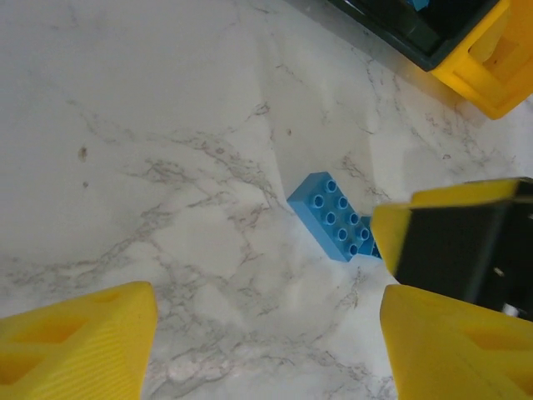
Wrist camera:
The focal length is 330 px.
How wide is the blue lego at column 325, row 210, so I know how far to open the claw? 35 millimetres.
Estimate the true distance between the yellow container at column 489, row 68 and the blue lego at column 325, row 210. 241 millimetres.
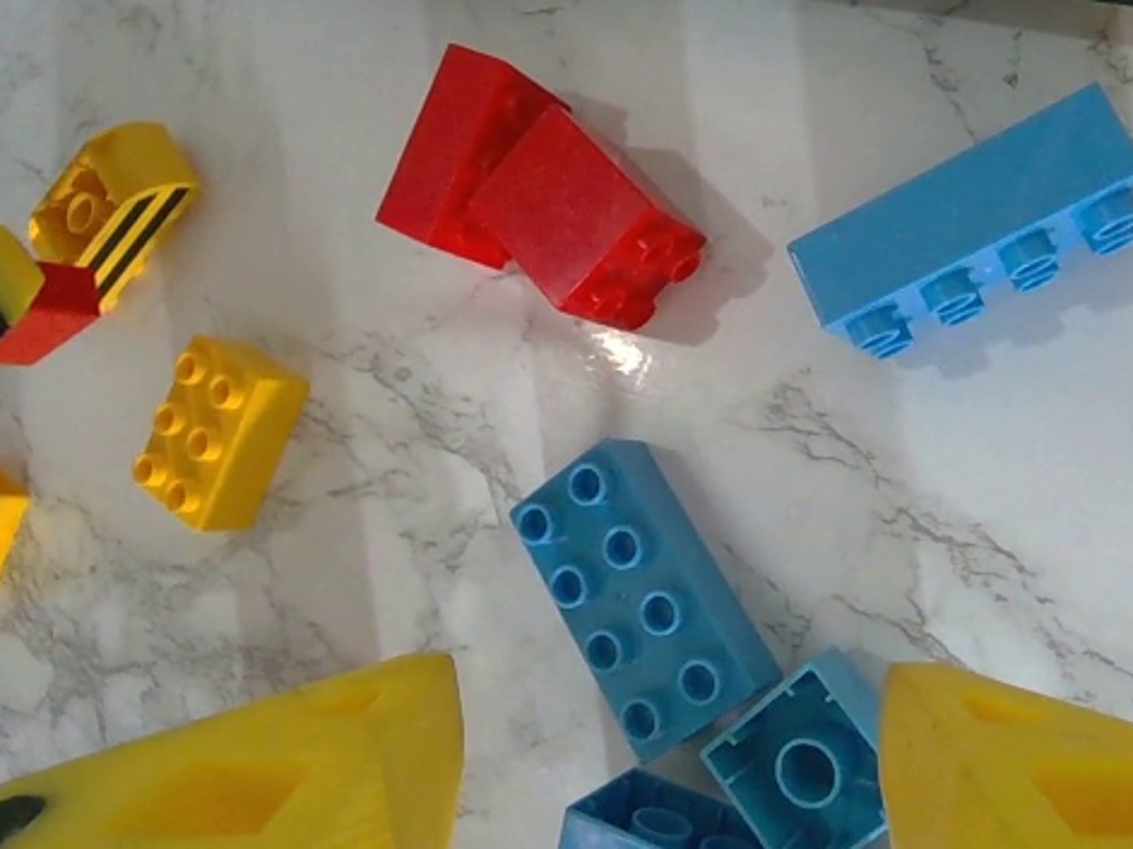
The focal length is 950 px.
How wide is the yellow lego at column 224, row 419, so I know how far to open the claw? 37 millimetres.
Estimate the true distance between the yellow lego at column 224, row 419 and the blue studded lego at column 662, row 633. 145 millimetres.
